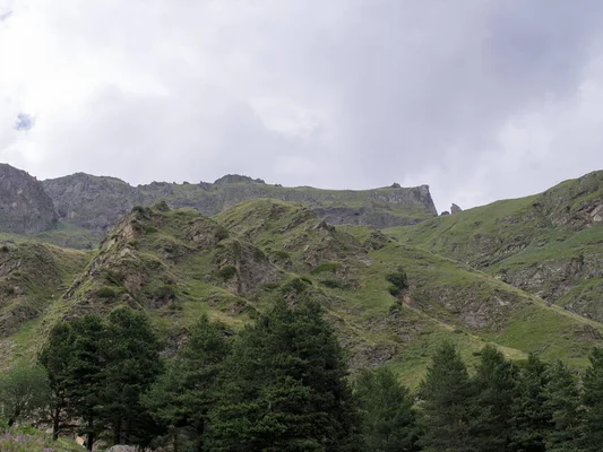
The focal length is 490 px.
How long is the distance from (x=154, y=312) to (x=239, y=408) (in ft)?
157

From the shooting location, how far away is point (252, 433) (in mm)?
33473

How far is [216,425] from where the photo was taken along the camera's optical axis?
34.1 meters

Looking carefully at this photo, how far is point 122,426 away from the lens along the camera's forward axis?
4393 centimetres

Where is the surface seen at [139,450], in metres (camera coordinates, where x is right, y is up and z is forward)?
(-13.42, -18.65, 40.72)

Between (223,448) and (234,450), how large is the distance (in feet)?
2.92

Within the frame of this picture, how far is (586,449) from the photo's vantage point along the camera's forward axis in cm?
3900

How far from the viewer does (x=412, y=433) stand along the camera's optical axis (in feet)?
163

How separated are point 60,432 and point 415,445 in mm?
34671

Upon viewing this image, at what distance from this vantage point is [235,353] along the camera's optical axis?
40.9m

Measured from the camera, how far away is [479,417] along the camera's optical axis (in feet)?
147

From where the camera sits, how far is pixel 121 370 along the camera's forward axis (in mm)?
42185

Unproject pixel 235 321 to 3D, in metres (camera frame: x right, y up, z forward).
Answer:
(-10.43, -15.24, 78.12)

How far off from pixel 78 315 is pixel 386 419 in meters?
43.6

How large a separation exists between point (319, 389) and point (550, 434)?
71.1 feet

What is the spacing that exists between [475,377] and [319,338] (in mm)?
21283

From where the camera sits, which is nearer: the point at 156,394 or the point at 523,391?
the point at 156,394

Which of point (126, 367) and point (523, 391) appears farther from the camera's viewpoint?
point (523, 391)

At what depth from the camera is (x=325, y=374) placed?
37567 millimetres

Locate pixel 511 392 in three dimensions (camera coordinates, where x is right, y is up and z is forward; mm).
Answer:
(21073, -16743, 49394)

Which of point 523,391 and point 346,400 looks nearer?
point 346,400
